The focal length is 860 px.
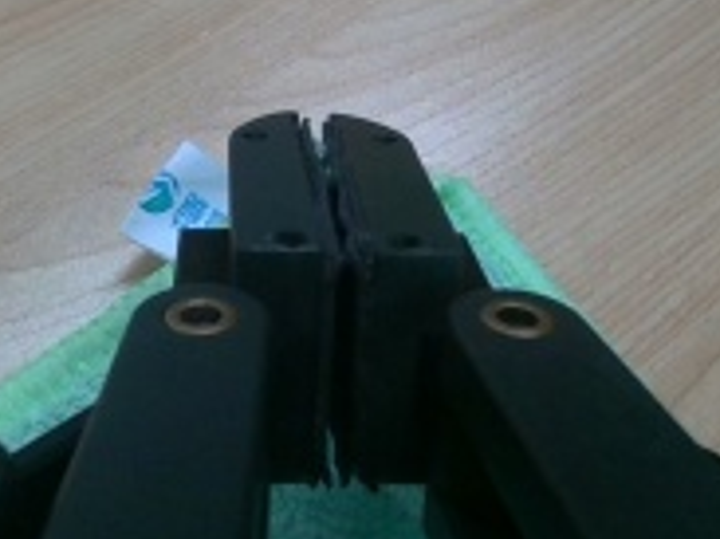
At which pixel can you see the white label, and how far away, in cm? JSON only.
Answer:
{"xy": [179, 202], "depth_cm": 14.6}

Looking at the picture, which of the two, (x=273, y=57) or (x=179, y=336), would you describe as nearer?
(x=179, y=336)

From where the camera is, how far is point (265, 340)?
0.244 feet

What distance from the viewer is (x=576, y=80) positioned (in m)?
0.199

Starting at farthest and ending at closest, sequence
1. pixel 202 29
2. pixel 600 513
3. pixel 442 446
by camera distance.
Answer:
pixel 202 29 > pixel 442 446 > pixel 600 513

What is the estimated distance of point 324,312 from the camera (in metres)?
0.086

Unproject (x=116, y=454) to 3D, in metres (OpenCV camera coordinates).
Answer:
(-0.017, 0.013, 0.060)

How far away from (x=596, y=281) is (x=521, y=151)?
0.103ft

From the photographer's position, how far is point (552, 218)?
0.185 m

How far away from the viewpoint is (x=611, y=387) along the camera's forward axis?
7.2cm

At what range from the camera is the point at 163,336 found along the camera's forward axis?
2.88 inches

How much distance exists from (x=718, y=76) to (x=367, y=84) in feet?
0.281

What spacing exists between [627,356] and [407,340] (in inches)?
4.08

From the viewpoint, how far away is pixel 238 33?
18.3cm

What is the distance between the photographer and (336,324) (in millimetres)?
89

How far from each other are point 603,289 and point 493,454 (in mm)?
119

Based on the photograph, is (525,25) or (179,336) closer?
(179,336)

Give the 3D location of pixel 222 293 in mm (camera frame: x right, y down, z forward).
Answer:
(-13, 2, 80)
